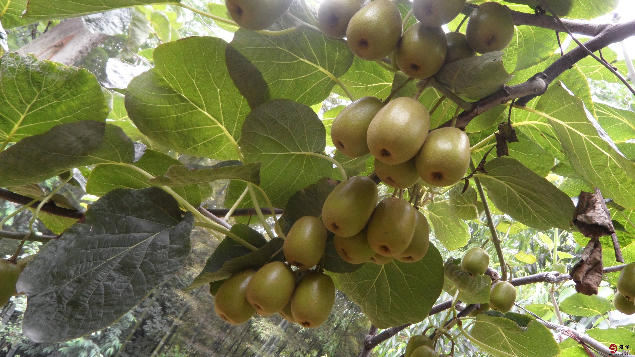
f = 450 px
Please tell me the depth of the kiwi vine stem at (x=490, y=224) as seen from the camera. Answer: Estimated at 0.470 m.
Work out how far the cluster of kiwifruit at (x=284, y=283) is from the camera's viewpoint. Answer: About 0.356 m.
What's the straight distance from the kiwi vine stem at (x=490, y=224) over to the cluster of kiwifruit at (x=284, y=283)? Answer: approx 0.239 m
